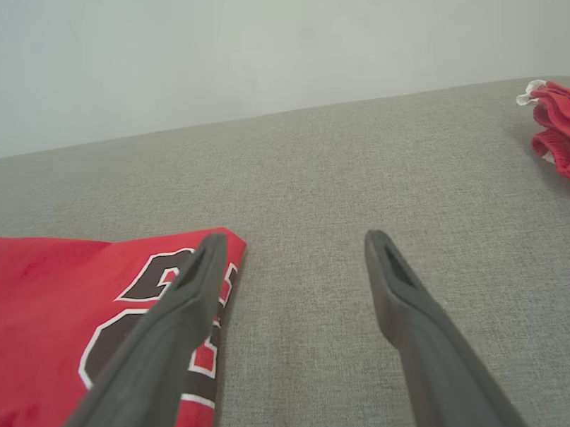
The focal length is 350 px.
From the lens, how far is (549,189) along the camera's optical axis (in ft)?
0.77

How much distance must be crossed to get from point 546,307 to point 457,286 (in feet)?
0.15

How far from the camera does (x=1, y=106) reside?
0.65 meters

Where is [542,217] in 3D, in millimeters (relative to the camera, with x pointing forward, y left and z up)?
(217, -170, -2)

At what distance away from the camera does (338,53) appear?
555 millimetres

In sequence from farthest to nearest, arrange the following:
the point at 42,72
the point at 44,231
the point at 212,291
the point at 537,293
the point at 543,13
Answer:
the point at 42,72 > the point at 543,13 > the point at 44,231 > the point at 537,293 > the point at 212,291

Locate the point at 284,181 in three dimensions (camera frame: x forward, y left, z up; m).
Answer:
(0.300, 0.000, 0.028)

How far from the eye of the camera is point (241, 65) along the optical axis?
0.58m

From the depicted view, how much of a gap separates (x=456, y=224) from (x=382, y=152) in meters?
0.11

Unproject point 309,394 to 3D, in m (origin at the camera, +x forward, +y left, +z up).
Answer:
(0.168, -0.012, -0.090)

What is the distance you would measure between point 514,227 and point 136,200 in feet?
1.00

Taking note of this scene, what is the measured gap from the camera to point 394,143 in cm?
31.9

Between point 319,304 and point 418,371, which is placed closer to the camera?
point 418,371

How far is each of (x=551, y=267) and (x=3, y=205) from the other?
1.585ft

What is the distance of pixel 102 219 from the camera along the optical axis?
31.0 cm

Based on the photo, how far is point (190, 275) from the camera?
9.1cm

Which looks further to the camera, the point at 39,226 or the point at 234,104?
the point at 234,104

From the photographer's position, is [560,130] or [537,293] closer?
[537,293]

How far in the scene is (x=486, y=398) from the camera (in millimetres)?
56

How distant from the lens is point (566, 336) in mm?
160

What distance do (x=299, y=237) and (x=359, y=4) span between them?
1.419 feet

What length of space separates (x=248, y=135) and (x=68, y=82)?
0.41m

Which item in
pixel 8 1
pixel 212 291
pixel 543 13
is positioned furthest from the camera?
pixel 8 1
